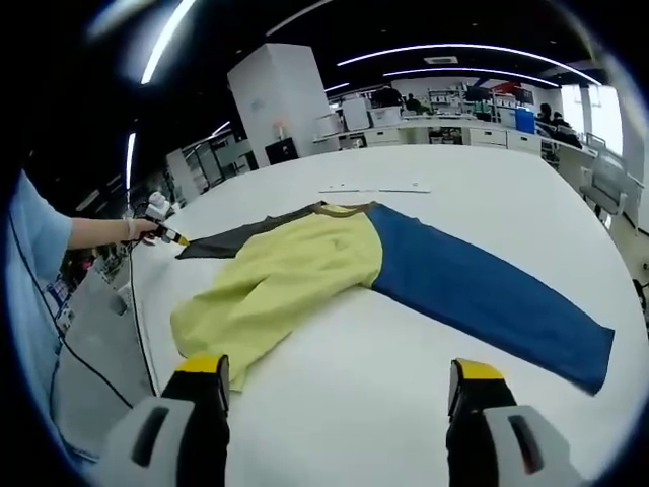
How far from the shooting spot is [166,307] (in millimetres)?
319

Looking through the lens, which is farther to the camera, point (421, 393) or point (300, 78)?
point (300, 78)

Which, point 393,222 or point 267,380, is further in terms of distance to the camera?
point 393,222

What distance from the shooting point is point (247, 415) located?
146 millimetres

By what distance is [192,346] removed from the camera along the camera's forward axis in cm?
21.4

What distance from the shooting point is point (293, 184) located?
0.721 m

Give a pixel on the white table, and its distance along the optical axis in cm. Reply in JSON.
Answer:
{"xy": [406, 386], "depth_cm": 14.3}

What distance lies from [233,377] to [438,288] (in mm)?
234

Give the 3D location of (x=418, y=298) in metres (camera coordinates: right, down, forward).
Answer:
(0.086, 0.042, 0.207)

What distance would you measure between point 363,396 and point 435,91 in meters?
7.035

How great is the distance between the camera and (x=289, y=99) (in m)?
2.143

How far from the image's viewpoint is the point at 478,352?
14.2 cm

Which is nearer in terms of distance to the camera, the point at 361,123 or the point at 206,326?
the point at 206,326

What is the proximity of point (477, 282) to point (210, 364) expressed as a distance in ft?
0.811

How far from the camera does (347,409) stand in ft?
0.457

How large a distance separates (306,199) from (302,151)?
2346mm

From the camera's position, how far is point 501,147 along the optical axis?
1.385 metres

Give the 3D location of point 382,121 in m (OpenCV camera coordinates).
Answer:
(0.512, -1.482, 1.925)
